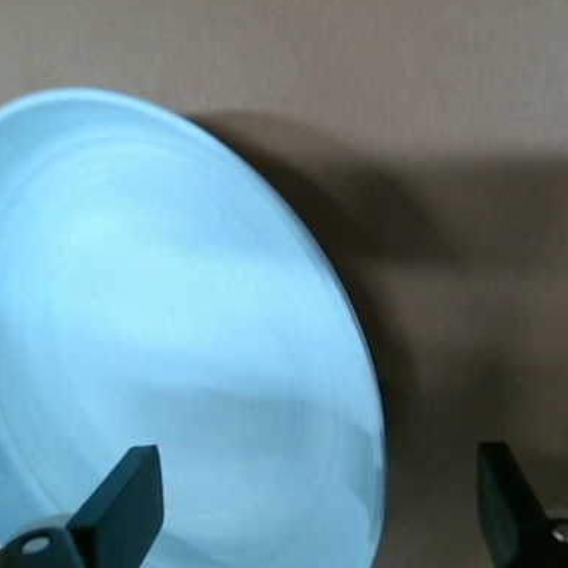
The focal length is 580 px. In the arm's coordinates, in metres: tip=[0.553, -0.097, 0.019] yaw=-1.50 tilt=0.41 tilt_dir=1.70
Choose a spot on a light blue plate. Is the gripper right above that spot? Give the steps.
Light blue plate: pixel (120, 290)
Where the gripper would land: (344, 432)
Gap right in the picture: about -0.090 m
Gap up in the picture: about 0.037 m
Picture right, in the arm's axes = (cos(yaw), sin(yaw)) = (cos(-1.50), sin(-1.50)) = (0.071, -0.997)
Picture up, in the arm's axes = (-sin(yaw), cos(yaw)) = (0.997, 0.071)
Move = gap right * picture right + gap up * picture up = -0.090 * (0.071, -0.997) + 0.037 * (0.997, 0.071) = (0.030, 0.092) m
Goal = tip + move = (0.553, -0.097) + (0.030, 0.092) = (0.583, -0.005) m
Distance to move = sqrt(0.030^2 + 0.092^2) = 0.097 m
Lined up (within 0.02 m)? 0.097 >= 0.02, so no
